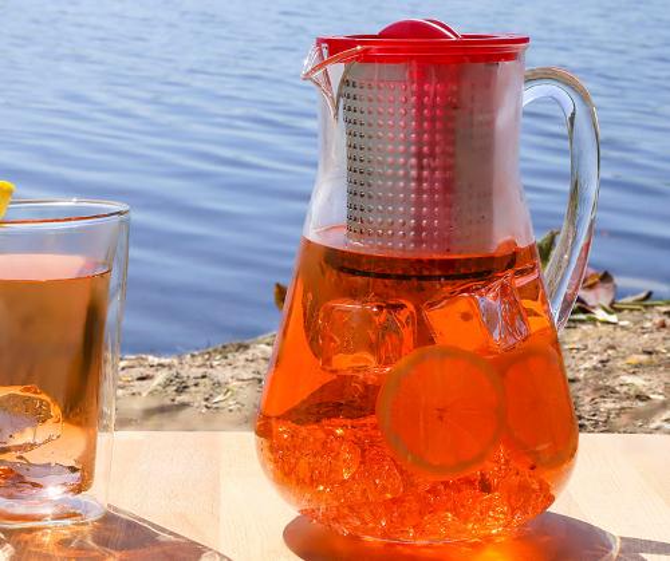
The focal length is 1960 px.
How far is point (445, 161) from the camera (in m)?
0.93
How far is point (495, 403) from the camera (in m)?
0.93
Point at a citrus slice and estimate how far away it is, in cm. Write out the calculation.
Pixel: (441, 411)
Edge pixels: (437, 478), (445, 347)
Span in the image = sqrt((445 - 437)^2 + (478 - 347)^2) = 131 px
Actual span ≈ 6.2 cm
Distance = focal length * actual span / span in the image = 1960 * 6.2 / 131 = 92.8 cm
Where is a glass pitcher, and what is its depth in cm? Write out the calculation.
Pixel: (429, 293)
Edge pixels: (409, 538), (445, 24)
Span in the image = sqrt((445 - 409)^2 + (538 - 24)^2) = 515 px
Actual span ≈ 24.7 cm
Distance = focal length * actual span / span in the image = 1960 * 24.7 / 515 = 94.0 cm
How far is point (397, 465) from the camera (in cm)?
92.5
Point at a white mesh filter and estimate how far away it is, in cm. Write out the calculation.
Pixel: (420, 155)
Edge pixels: (416, 63), (422, 252)
Span in the image = sqrt((422 - 416)^2 + (252 - 63)^2) = 189 px
Actual span ≈ 9.0 cm
Distance = focal length * actual span / span in the image = 1960 * 9.0 / 189 = 93.3 cm
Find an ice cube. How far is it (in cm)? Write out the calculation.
Pixel: (479, 317)
Edge pixels: (426, 320), (524, 315)
Span in the image = sqrt((524 - 426)^2 + (320 - 315)^2) = 98 px
Actual span ≈ 4.7 cm
Distance = focal length * actual span / span in the image = 1960 * 4.7 / 98 = 94.0 cm
